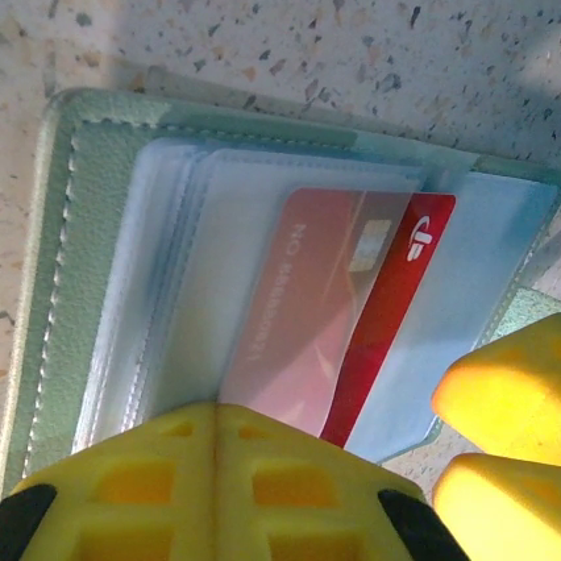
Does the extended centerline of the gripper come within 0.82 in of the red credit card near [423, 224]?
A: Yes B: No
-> B: No
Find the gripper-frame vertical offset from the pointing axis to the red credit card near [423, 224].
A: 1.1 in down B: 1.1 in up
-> B: 1.1 in up
